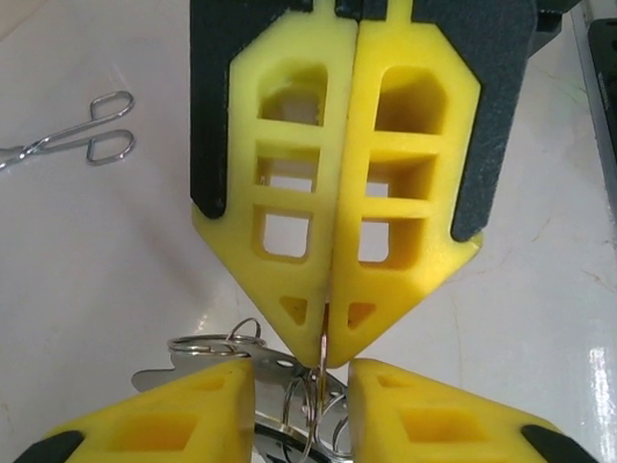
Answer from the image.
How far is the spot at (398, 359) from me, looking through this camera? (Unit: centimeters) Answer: About 25.9 centimeters
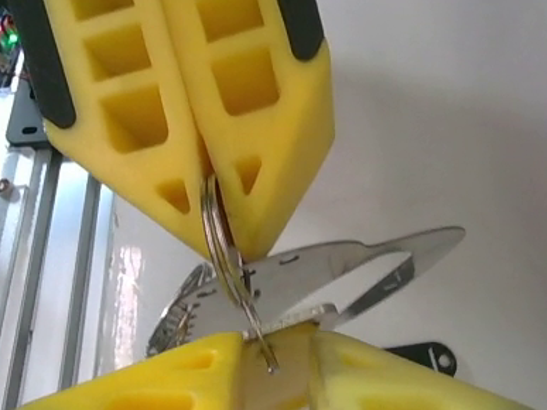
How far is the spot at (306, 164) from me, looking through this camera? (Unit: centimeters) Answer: About 10.0 centimeters
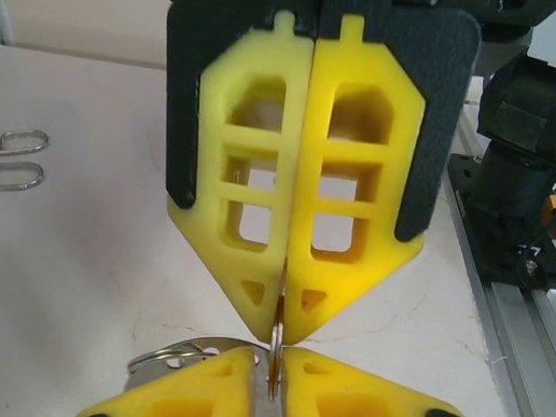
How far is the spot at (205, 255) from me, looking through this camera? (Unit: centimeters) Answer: About 8.4 centimeters
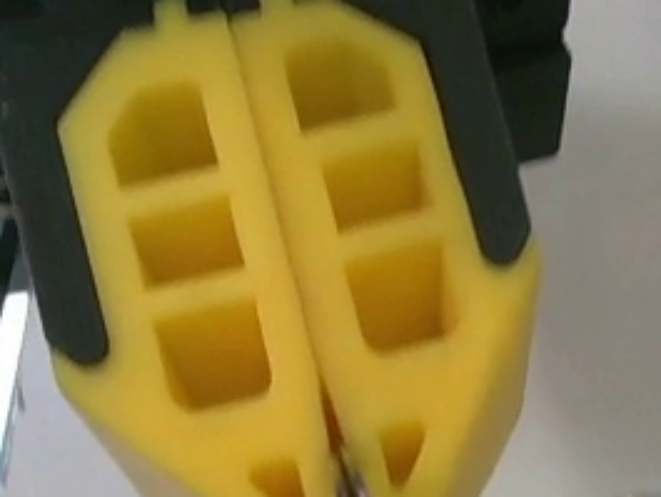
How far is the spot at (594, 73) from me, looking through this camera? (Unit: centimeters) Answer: About 36.1 centimeters
